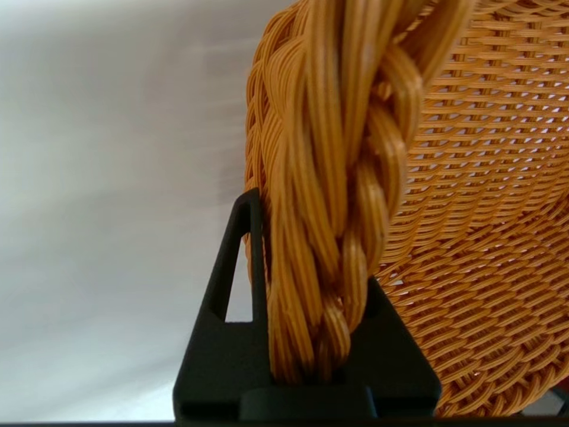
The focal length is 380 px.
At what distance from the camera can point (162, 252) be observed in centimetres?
18.2

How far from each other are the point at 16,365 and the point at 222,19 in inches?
7.00

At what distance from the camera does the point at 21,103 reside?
0.127 metres

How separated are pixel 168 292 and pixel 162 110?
0.093m

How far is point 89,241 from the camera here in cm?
16.0

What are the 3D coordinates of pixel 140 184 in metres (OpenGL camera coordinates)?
(-0.063, 0.013, -0.162)

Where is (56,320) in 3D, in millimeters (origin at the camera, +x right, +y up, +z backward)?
(-105, -49, -166)

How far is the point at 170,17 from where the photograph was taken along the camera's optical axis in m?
0.142

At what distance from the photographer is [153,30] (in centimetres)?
14.1

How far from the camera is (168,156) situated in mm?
164

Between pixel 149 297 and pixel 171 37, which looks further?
pixel 149 297

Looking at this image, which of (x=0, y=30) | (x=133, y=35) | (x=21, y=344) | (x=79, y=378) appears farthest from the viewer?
(x=79, y=378)

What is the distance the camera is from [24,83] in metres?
0.125

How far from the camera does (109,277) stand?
0.565 ft

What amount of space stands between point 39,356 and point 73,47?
13.8 centimetres

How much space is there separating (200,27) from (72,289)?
0.411ft

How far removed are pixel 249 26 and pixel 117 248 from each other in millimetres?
112

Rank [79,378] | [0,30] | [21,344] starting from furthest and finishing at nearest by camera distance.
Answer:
[79,378], [21,344], [0,30]

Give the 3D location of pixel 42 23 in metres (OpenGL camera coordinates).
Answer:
(-0.081, 0.064, -0.121)

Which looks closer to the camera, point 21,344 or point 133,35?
point 133,35

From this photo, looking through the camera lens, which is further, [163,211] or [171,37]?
[163,211]

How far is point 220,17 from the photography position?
5.99 inches

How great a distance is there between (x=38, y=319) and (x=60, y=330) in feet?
0.039
